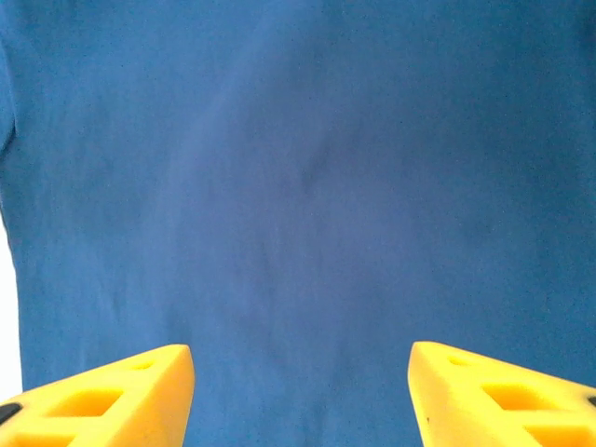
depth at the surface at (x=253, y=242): 20.6 cm
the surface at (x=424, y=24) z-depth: 16.0 cm
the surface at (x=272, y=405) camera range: 20.4 cm
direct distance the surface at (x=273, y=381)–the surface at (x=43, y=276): 23.5 cm
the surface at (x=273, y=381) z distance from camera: 20.2 cm
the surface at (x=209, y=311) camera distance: 22.2 cm
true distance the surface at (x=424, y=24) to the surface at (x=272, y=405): 20.7 cm
